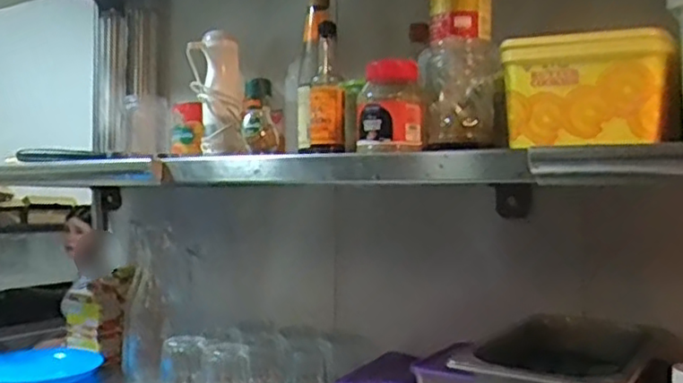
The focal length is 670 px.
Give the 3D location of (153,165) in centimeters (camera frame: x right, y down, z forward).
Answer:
(-25.3, -3.4, 90.2)

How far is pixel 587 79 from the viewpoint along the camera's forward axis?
73.9cm

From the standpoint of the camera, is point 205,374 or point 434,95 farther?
point 205,374

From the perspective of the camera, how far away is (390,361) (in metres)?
0.95

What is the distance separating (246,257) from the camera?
4.033 ft

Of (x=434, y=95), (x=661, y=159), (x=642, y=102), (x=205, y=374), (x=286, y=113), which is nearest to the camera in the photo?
(x=661, y=159)

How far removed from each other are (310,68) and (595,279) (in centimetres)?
54.2

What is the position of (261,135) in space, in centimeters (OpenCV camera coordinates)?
(-10.9, -7.6, 91.1)

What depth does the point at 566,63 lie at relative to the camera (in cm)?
75.1

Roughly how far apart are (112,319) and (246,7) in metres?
0.64

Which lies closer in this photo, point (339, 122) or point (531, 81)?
point (531, 81)

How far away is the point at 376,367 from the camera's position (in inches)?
37.89

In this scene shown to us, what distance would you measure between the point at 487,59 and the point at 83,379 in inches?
34.35

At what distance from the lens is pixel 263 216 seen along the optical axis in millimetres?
1173

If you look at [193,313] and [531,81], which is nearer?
[531,81]

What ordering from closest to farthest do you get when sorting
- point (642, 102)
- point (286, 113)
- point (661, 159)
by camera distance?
point (661, 159) → point (642, 102) → point (286, 113)

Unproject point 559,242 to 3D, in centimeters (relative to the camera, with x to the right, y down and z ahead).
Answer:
(32.6, 7.6, 100.2)

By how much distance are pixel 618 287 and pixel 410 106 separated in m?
0.46

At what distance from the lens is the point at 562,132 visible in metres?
0.76

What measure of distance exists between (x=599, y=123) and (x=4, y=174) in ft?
3.03

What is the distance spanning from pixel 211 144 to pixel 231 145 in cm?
3.0

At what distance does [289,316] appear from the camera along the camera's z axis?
1219mm

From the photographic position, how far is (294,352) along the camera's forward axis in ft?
3.26
